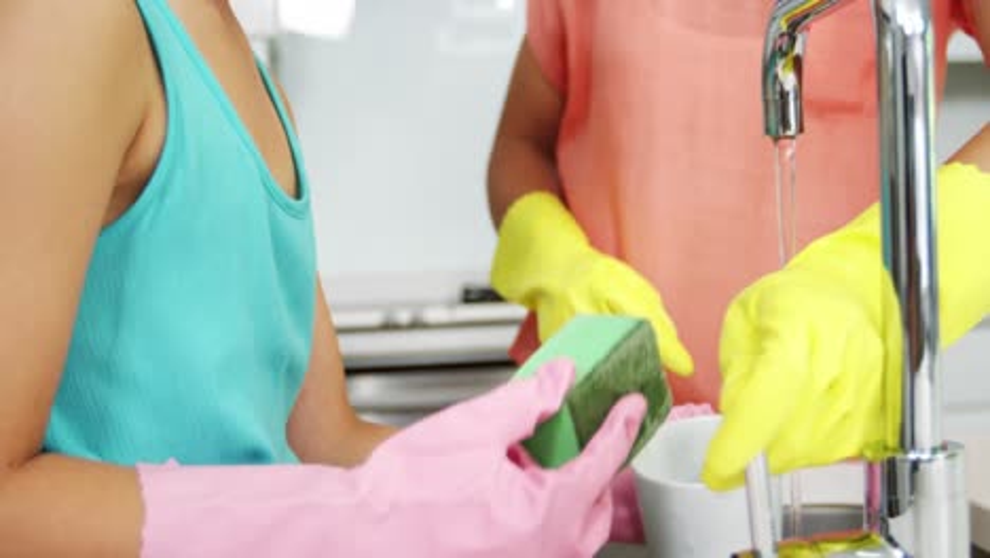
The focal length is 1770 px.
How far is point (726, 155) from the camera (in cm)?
154.0
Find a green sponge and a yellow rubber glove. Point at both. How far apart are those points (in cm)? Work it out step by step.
Green sponge: pixel (599, 383), depth ≈ 107.6 cm
Yellow rubber glove: pixel (574, 275), depth ≈ 147.5 cm
Offset in the image plane ≈ 6.6 cm
Depth offset = 147.5 - 107.6 = 39.9 cm
Total distance = √(offset in the image plane² + depth offset²) = √(6.6² + 39.9²) = 40.4 cm
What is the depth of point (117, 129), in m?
1.05
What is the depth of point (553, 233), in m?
1.57
